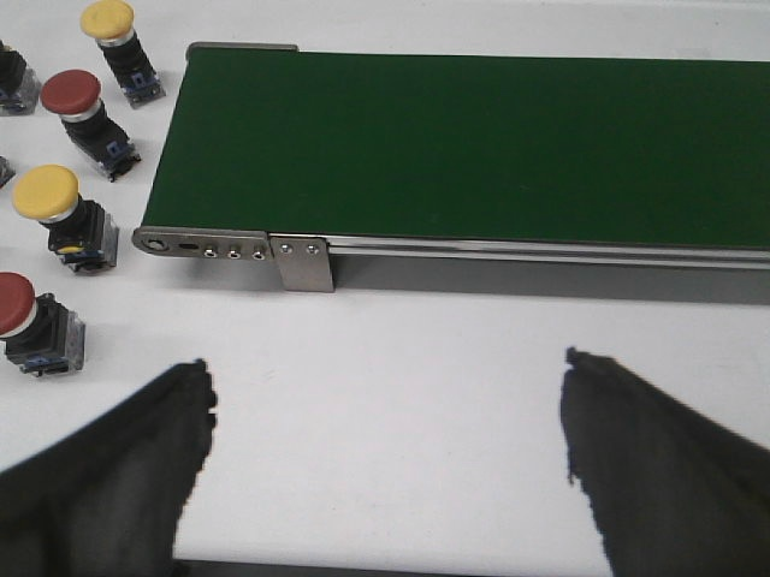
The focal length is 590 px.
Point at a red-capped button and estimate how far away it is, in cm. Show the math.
Position in the image: (70, 93)
Edge pixels: (41, 92), (99, 92)
Apparent size = 99 - 41 = 58 px
Physical size: about 3.7 cm
Distance = focal length * physical size / apparent size = 590 * 3.7 / 58 = 37.6 cm
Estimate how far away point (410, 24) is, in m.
0.528
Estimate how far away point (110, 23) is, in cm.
42.4
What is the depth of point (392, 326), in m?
0.390
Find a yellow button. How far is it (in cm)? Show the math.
Position in the image: (46, 191)
Edge pixels: (13, 192), (77, 192)
Apparent size = 77 - 13 = 64 px
Physical size: about 3.6 cm
Distance = focal length * physical size / apparent size = 590 * 3.6 / 64 = 33.2 cm
